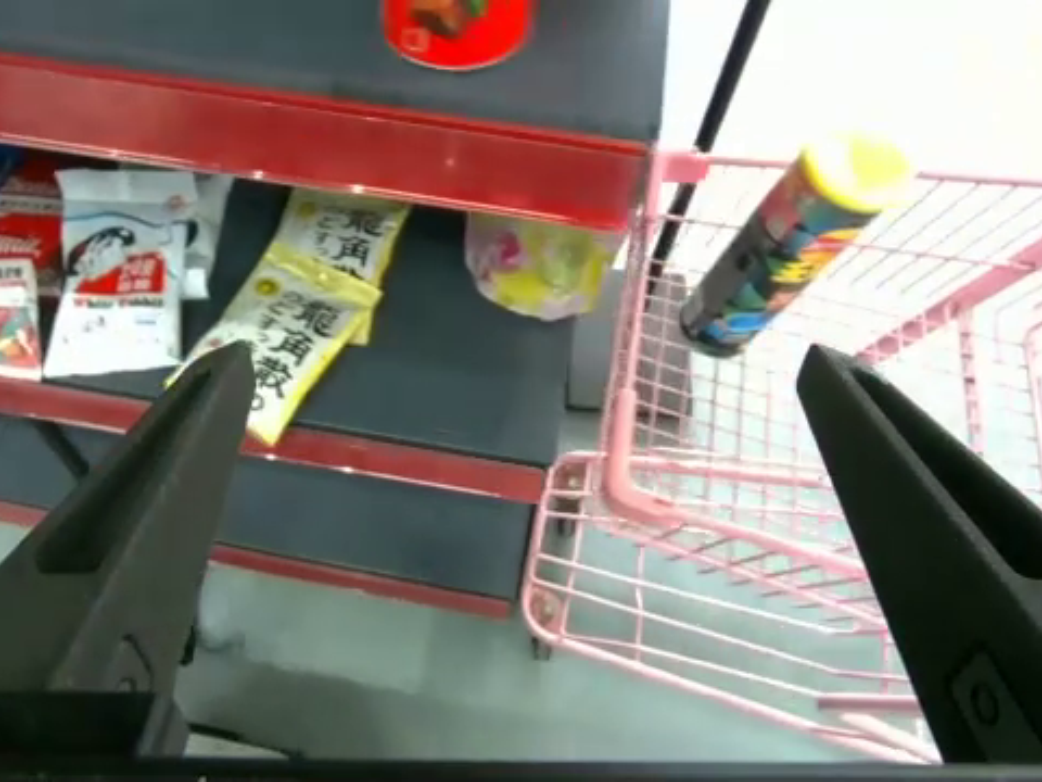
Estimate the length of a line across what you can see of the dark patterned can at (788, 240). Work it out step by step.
True span ≈ 6.4 cm
Edge pixels: (758, 207), (818, 273)
Span in pixels = sqrt((818 - 758)^2 + (273 - 207)^2) = 89 px
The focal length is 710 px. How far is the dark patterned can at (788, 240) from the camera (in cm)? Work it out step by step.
Distance = focal length * true span / span in pixels = 710 * 6.4 / 89 = 51.1 cm
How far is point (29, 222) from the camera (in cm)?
72.2
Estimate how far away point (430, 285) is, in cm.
73.9
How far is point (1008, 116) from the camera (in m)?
1.588
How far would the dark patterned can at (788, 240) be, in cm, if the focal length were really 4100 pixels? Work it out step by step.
Distance = focal length * true span / span in pixels = 4100 * 6.4 / 89 = 294.8 cm
